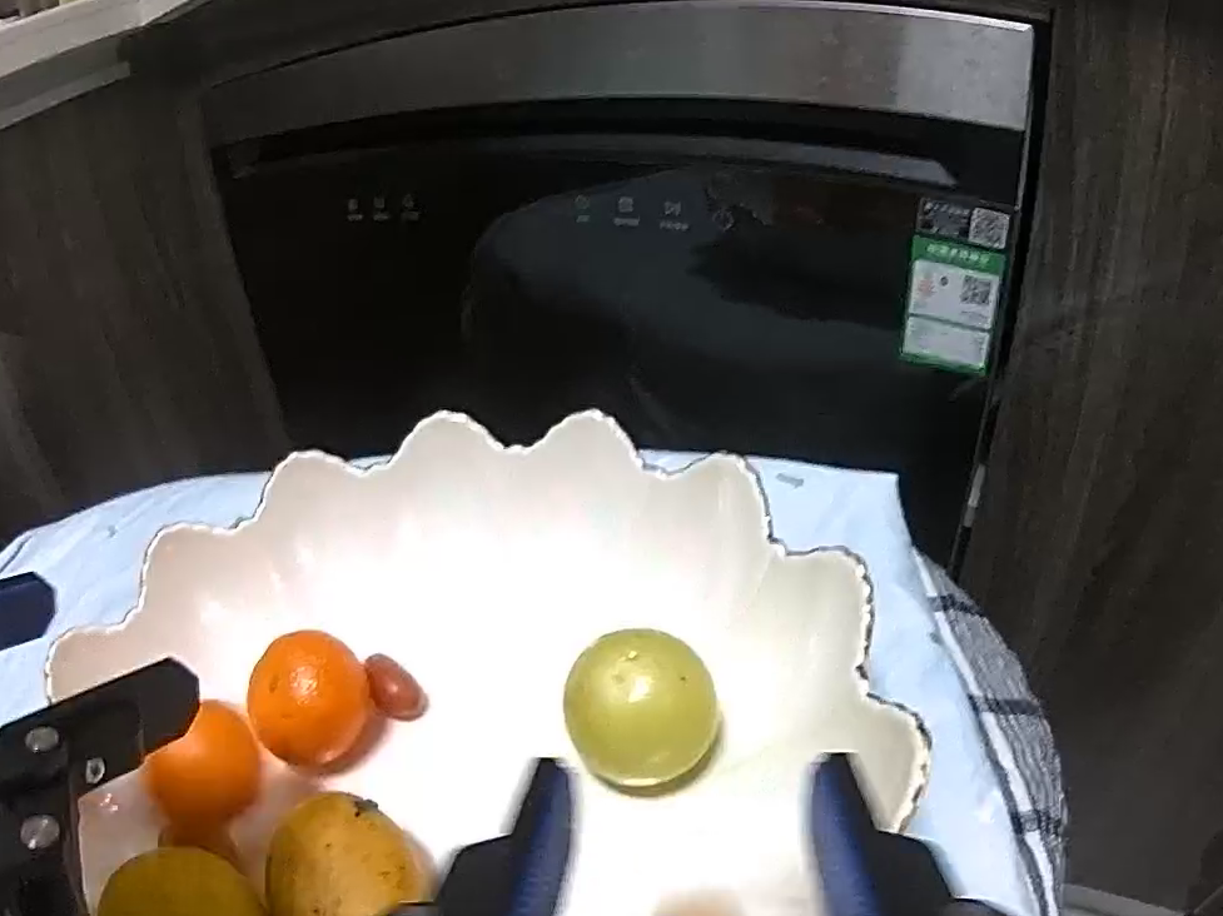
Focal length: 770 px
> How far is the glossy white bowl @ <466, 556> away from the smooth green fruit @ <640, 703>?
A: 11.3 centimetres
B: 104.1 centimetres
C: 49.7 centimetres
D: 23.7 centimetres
A
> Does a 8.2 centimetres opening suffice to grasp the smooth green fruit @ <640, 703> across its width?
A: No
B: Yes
B
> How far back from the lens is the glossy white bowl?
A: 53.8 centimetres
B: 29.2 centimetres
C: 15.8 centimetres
B
